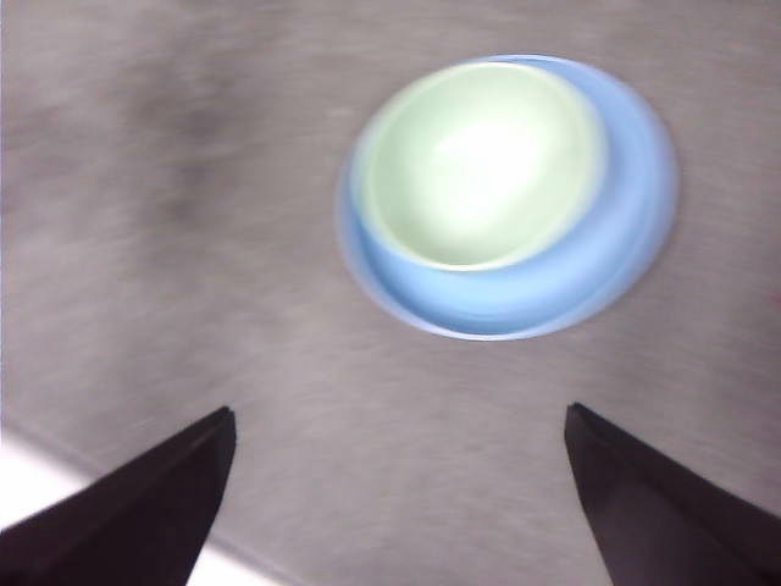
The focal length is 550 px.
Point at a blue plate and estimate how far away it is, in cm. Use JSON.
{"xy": [538, 296], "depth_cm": 34.3}
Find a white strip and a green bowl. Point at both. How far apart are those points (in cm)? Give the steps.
White strip: at (37, 481), depth ≈ 37.9 cm
Green bowl: at (481, 158), depth ≈ 38.8 cm
Offset in the image plane ≈ 38.1 cm
Depth offset = 38.8 - 37.9 = 0.9 cm
Total distance = sqrt(offset in the image plane^2 + depth offset^2) = sqrt(38.1^2 + 0.9^2) = 38.1 cm
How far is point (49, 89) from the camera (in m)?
0.505
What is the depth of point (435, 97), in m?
0.368
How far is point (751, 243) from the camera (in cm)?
33.0
